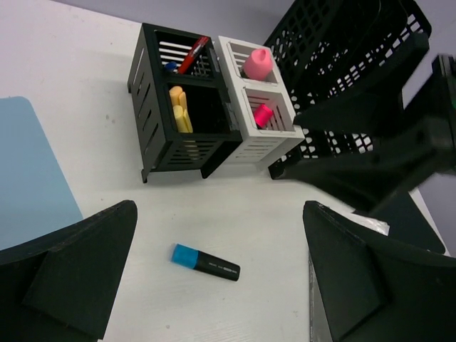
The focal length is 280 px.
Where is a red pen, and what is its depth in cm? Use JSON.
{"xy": [194, 53], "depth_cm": 41.2}
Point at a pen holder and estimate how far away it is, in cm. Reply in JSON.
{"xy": [168, 149], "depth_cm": 35.1}
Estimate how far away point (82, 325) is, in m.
0.10
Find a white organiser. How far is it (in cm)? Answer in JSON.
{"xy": [263, 146], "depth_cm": 44.5}
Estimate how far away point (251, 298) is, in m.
0.42
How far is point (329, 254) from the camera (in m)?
0.11
